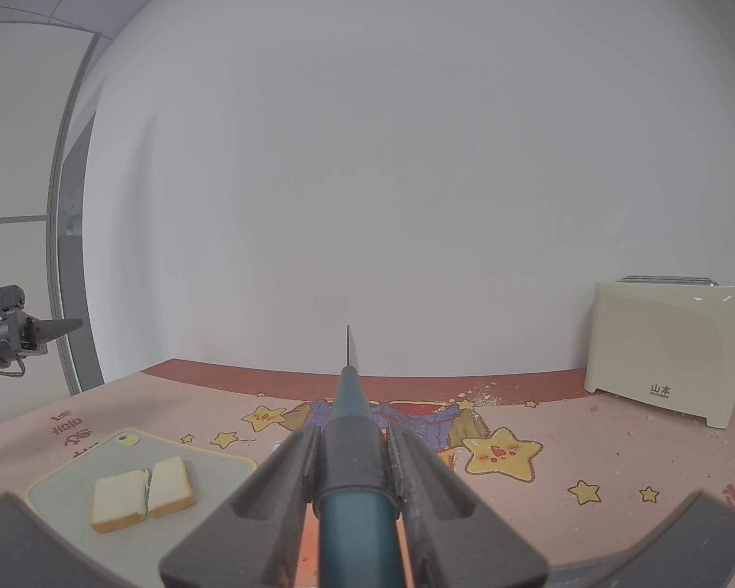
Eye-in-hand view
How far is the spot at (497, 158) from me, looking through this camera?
371 mm
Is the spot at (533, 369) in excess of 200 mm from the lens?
Yes
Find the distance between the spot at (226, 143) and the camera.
503 mm
